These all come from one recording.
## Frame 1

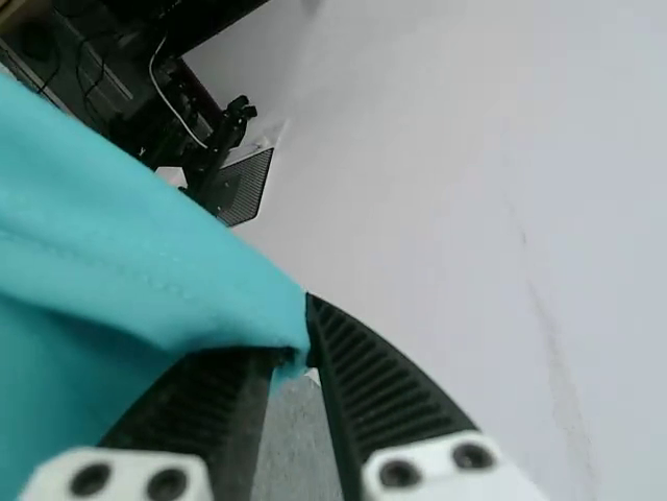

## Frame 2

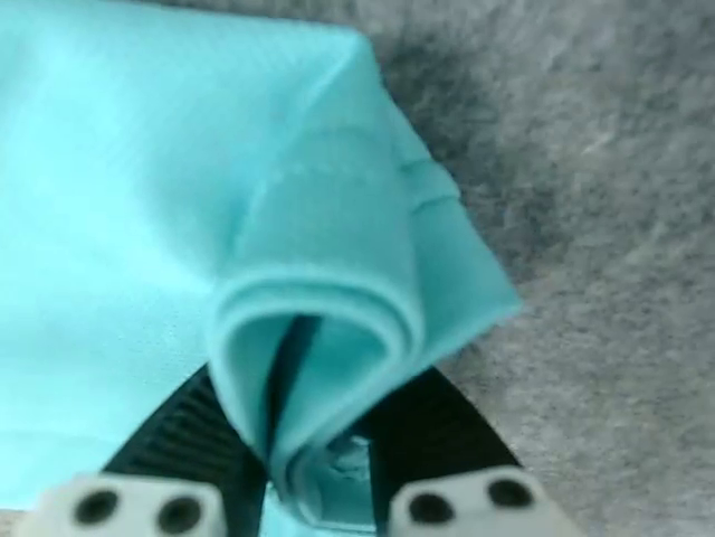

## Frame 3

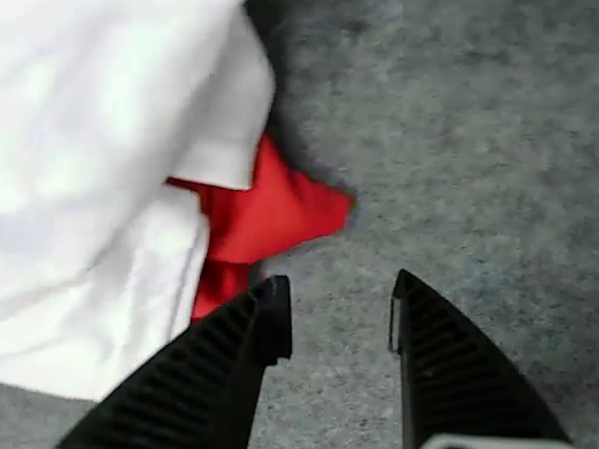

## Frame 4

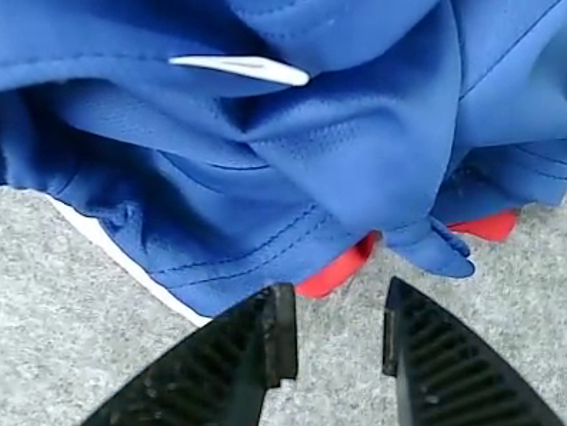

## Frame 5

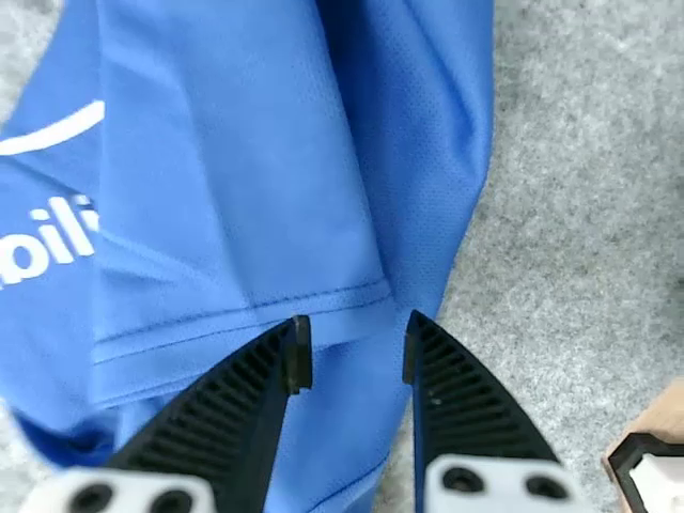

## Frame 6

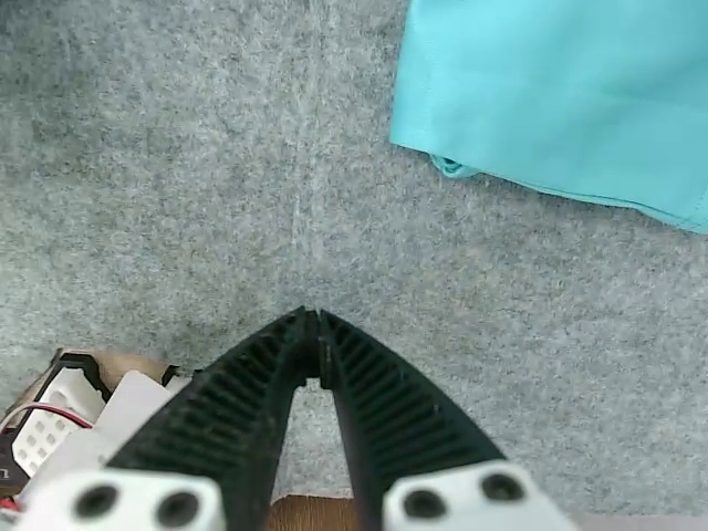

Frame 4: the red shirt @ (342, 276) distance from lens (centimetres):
23.2
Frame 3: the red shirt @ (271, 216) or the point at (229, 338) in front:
point at (229, 338)
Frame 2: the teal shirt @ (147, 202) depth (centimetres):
9.5
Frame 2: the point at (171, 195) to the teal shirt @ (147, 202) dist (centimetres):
0.5
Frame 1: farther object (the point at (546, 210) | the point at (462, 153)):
point at (462, 153)
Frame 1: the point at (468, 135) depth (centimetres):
65.4
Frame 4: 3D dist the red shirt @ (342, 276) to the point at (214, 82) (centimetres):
11.0
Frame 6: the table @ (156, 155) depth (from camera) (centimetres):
22.3
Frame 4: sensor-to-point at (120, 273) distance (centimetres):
26.9
